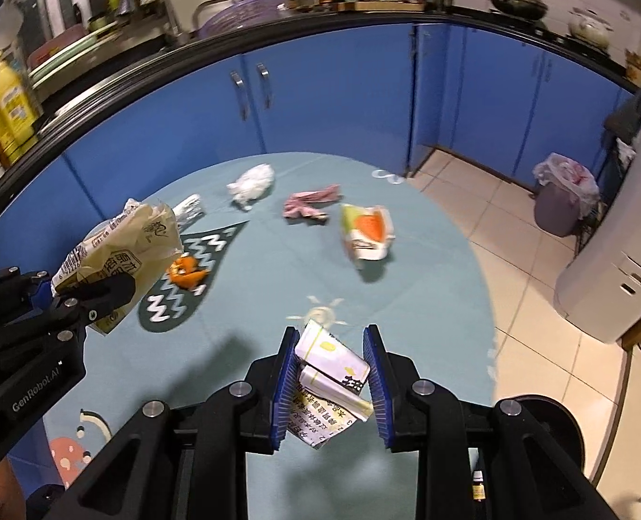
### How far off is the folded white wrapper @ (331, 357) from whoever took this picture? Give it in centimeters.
10.2 centimeters

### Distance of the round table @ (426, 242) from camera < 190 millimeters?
nope

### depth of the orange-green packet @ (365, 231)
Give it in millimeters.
265 millimeters

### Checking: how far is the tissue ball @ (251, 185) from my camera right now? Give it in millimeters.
349 millimeters

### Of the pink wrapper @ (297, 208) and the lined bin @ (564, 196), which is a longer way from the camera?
the lined bin

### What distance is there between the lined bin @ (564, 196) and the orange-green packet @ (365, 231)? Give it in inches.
45.0 inches

